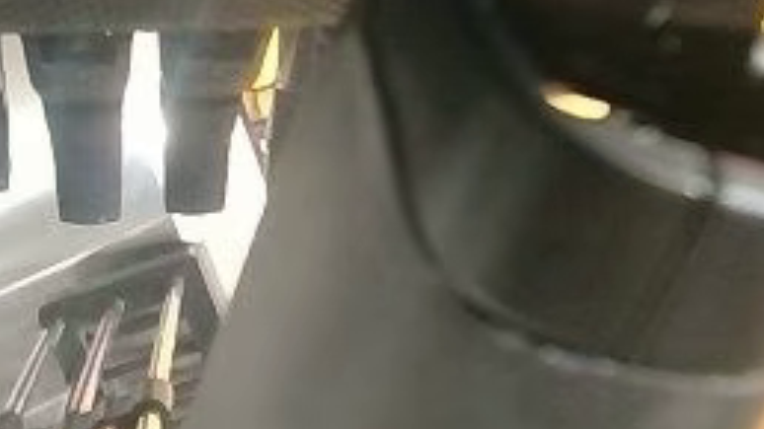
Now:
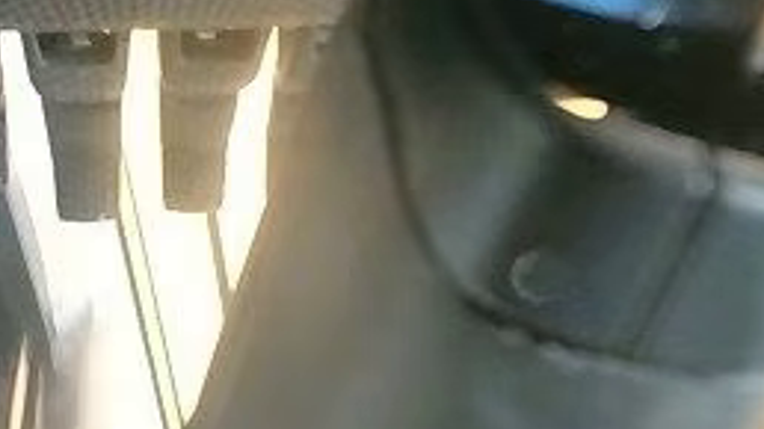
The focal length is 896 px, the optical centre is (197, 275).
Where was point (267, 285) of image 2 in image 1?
on the gripper
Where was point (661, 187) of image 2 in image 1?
on the gripper
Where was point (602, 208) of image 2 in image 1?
on the gripper
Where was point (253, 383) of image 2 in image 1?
on the gripper
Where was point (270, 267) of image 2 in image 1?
on the gripper
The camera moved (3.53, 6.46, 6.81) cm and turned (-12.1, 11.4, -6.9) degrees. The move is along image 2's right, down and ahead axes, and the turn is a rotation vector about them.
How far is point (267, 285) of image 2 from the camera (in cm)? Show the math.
Same point in image 1: it moves with the camera, so can't triangulate
Depth by eye ≈ 6.0 cm
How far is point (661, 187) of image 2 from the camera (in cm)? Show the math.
Same point in image 1: it moves with the camera, so can't triangulate
Depth by eye ≈ 4.3 cm
